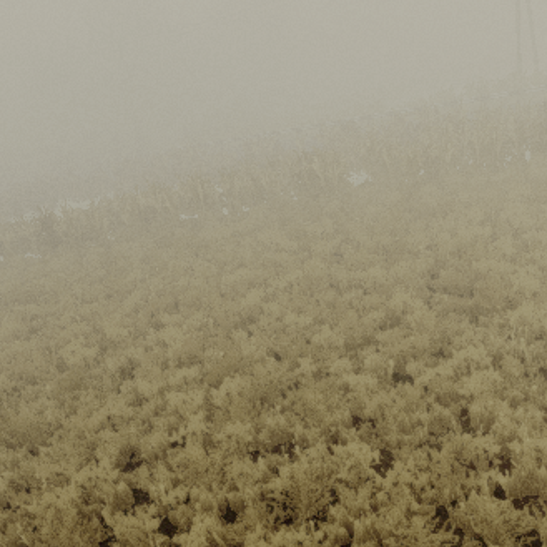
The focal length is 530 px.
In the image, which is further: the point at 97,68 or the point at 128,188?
the point at 97,68

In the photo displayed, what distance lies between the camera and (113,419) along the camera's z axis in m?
7.80

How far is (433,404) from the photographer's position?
22.0 ft

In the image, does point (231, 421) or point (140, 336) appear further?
point (140, 336)

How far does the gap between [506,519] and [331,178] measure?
15.6m

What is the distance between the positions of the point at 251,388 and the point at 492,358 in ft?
11.1

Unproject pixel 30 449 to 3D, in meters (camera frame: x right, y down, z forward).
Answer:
(-3.76, 2.74, 8.06)

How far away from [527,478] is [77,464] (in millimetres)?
5479

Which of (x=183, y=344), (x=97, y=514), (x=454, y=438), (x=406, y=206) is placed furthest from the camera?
(x=406, y=206)

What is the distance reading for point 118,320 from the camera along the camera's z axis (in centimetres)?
1194

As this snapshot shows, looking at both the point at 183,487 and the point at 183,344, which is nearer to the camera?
the point at 183,487

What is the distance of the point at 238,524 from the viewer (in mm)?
5286

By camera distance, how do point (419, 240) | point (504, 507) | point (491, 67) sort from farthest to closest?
point (491, 67)
point (419, 240)
point (504, 507)

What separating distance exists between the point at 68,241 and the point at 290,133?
27.8 metres

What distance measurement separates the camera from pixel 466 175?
57.8 feet

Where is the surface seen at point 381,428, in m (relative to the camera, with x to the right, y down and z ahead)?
(1.35, 1.95, 6.52)
